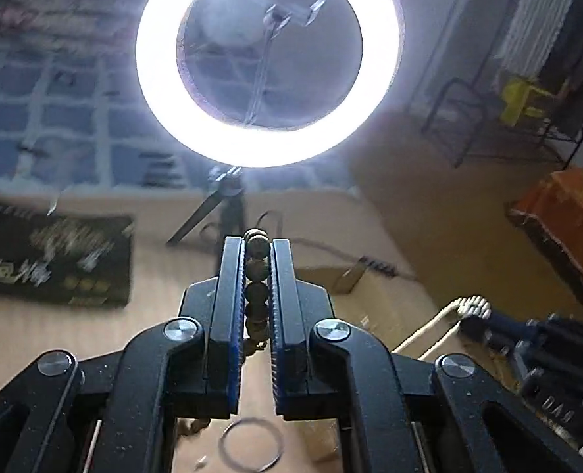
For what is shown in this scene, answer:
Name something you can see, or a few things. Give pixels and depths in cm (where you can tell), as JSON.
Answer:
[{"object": "thin ring", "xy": [251, 447]}, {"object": "brown bead strand", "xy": [256, 292]}, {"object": "dark bag", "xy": [40, 256], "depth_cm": 41.6}]

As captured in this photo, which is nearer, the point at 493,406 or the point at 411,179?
the point at 493,406

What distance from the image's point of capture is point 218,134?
0.42 meters

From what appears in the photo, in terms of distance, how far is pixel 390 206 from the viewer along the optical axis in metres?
1.50

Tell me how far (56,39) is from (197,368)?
3.764 feet

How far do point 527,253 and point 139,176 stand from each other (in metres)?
1.59

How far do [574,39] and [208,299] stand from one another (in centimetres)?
248.7

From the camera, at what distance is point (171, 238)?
61.5 cm

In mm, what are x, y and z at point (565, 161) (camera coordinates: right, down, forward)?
(2263, -474, 2739)

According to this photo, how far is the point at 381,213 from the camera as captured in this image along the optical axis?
1.45m

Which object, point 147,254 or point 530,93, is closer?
point 147,254

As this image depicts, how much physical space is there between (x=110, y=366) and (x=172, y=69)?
13.46 inches

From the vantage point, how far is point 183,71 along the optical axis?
35.8cm

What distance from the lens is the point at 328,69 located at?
1.326ft

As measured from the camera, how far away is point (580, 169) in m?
1.71

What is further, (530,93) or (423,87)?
(423,87)

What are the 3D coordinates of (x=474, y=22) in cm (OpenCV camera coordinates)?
(111.2, -118.2, 196.2)

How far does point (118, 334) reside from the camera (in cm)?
46.8
